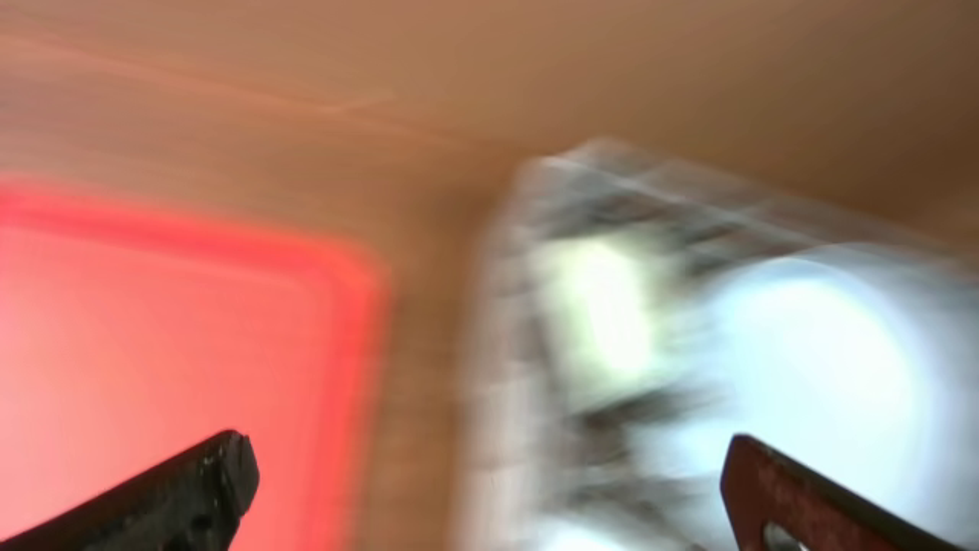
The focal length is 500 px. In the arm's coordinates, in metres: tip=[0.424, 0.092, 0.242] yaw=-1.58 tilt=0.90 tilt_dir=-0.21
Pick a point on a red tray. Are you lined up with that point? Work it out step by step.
Red tray: at (188, 326)
Where the gripper would land, going straight down: (387, 495)
Gap right in the image ≈ -0.140 m
Gap up in the image ≈ 0.100 m
Image right, in the arm's axes = (cos(yaw), sin(yaw)) = (cos(-1.58), sin(-1.58)) = (-0.009, -1.000)
Image up, in the arm's axes = (-sin(yaw), cos(yaw)) = (1.000, -0.009)
Move = gap right * image right + gap up * image up = -0.140 * (-0.009, -1.000) + 0.100 * (1.000, -0.009) = (0.101, 0.139) m
Goal = tip + move = (0.424, 0.092) + (0.101, 0.139) = (0.525, 0.231) m
Distance to move = sqrt(0.101^2 + 0.139^2) = 0.172 m
Lined up (within 0.02 m)? 0.172 >= 0.02, so no
